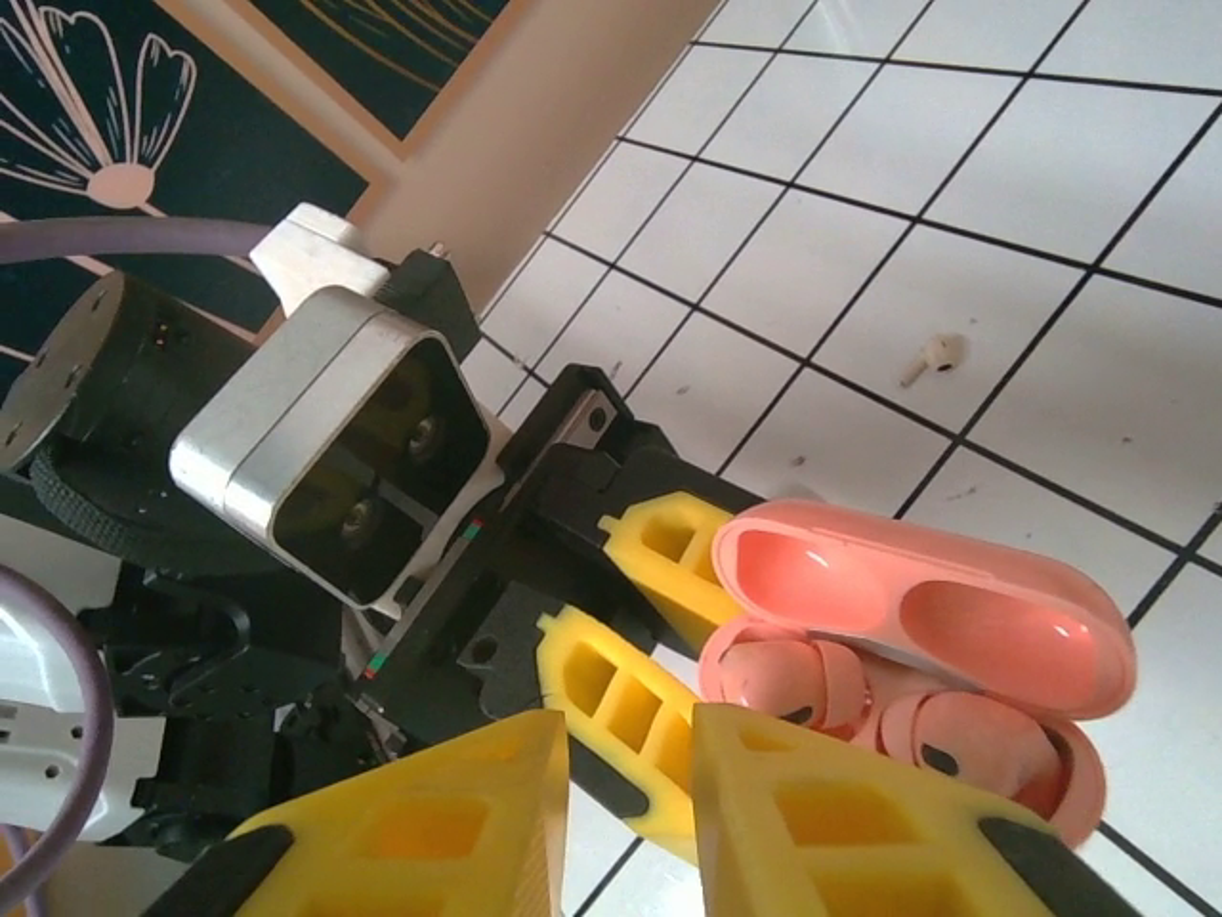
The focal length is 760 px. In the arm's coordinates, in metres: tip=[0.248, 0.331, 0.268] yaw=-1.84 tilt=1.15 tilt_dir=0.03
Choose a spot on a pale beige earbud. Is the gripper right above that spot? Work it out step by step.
Pale beige earbud: at (936, 354)
Where the gripper would land: (1026, 891)
Gap right in the picture ≈ 0.030 m, ignoring height (the point only appears left of the landing spot because of the viewpoint)
Gap up in the picture ≈ 0.226 m
Picture right, in the arm's axes = (cos(yaw), sin(yaw)) = (cos(-1.84), sin(-1.84)) = (-0.266, -0.964)
Picture up, in the arm's axes = (-sin(yaw), cos(yaw)) = (0.964, -0.266)
Move = gap right × picture right + gap up × picture up = 0.030 × (-0.266, -0.964) + 0.226 × (0.964, -0.266) = (0.210, -0.089) m
New position = tip + move = (0.248, 0.331) + (0.210, -0.089) = (0.458, 0.242) m
Distance to move = √(0.210² + (-0.089)²) = 0.228 m
Lined up (within 0.02 m)? 0.228 ≥ 0.02, so no
